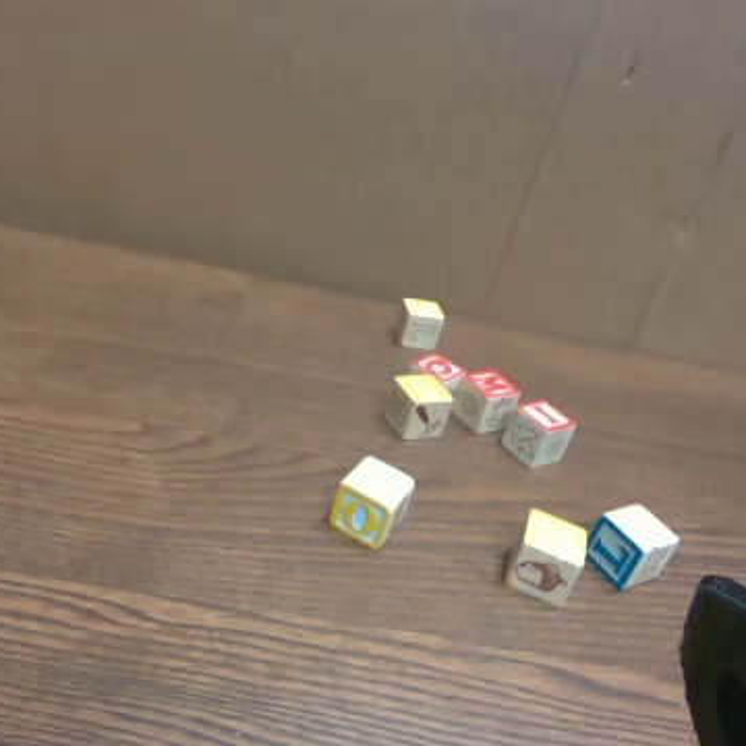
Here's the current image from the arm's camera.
> If this photo were flipped top-to-bottom, on which side would the blue-lettered cream block near (635, 541) appear, right or left?
Right.
> In the camera image, with column numbers increasing leftward, does the blue-lettered cream block near (635, 541) have a smaller or larger column number than the gripper?
Smaller.
